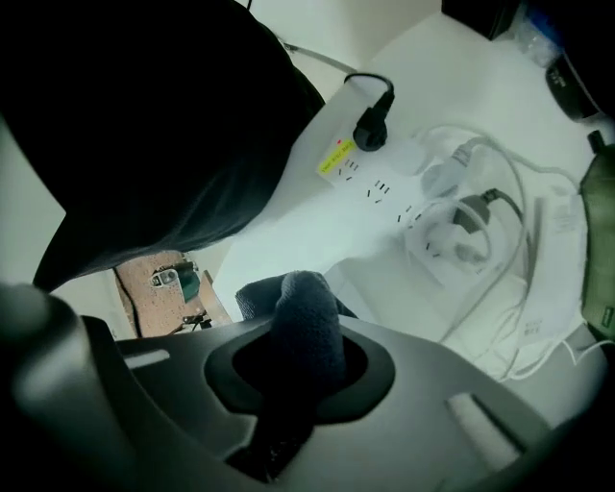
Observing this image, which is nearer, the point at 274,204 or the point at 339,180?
the point at 339,180

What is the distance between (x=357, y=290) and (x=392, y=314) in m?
0.067

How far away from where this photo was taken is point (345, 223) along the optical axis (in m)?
0.210

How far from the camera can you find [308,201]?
0.775 ft

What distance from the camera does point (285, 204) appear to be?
264 millimetres

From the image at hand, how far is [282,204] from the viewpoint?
268 mm

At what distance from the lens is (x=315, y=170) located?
0.724 feet

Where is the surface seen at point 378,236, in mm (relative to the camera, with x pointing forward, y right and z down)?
(188, 97, -8)

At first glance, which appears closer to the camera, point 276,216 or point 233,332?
point 233,332

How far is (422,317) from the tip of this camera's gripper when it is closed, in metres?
0.197

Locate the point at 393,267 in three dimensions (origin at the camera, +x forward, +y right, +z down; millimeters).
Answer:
(183, 120, 35)

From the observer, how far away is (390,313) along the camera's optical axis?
7.60 inches

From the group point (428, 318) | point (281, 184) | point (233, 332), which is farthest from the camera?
point (281, 184)

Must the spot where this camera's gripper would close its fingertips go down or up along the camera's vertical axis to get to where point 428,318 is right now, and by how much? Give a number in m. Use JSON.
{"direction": "down", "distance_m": 0.060}

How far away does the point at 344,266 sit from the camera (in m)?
0.223

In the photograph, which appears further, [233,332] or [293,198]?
[293,198]

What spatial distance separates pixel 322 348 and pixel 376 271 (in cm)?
16.3

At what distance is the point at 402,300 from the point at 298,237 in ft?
0.648

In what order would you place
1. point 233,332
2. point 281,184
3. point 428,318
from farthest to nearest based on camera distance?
point 281,184, point 428,318, point 233,332

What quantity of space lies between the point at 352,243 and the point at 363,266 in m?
0.039

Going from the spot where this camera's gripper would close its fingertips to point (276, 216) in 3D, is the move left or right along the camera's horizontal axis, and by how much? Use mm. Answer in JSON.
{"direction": "left", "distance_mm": 55}

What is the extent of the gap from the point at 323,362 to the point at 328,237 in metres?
0.183

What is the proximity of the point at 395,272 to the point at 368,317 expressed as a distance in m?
0.090

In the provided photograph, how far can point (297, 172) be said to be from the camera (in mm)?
239

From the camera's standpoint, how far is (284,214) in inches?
10.58

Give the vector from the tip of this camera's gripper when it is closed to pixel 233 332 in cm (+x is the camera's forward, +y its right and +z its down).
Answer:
(-3.8, -3.4, -0.2)

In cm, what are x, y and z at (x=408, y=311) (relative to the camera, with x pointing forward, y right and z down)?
(17.8, 15.1, 10.3)
